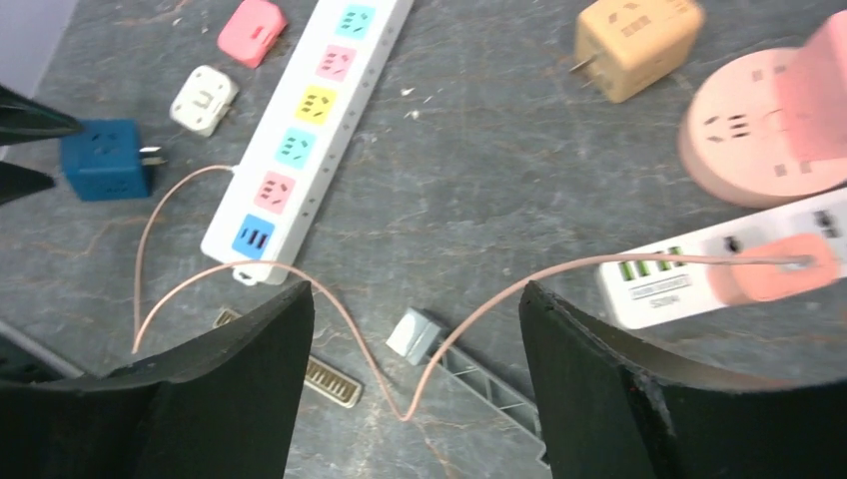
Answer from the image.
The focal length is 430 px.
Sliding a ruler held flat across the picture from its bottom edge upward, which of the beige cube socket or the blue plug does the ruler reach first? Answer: The blue plug
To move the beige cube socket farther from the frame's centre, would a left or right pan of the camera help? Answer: Left
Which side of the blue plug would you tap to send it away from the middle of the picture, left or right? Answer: Right
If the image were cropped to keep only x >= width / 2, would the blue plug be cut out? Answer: Yes
